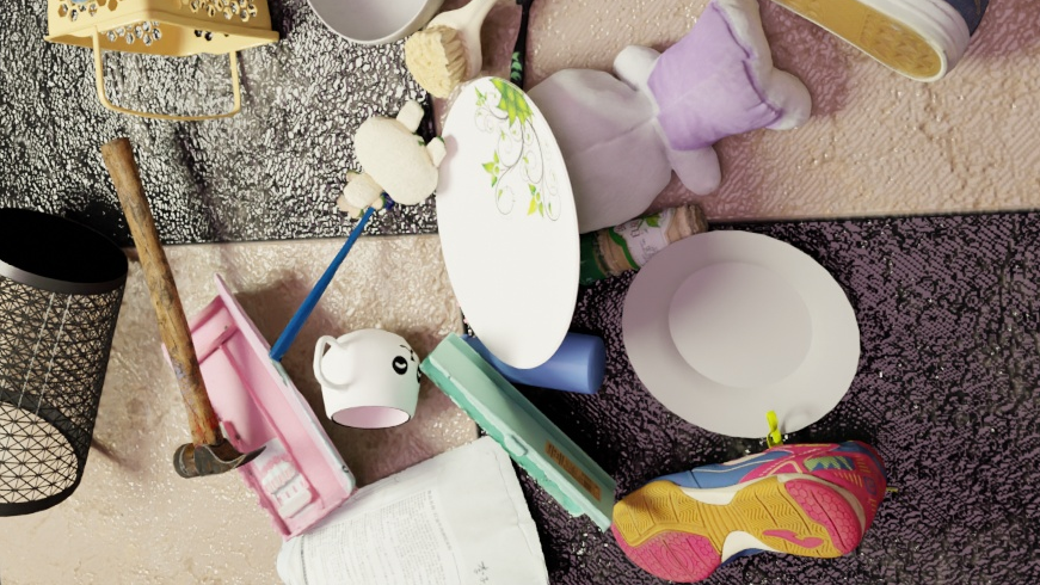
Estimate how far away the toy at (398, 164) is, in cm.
95.4
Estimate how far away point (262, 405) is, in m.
0.999
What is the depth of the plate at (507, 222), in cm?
86.8
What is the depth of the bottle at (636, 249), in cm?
86.6
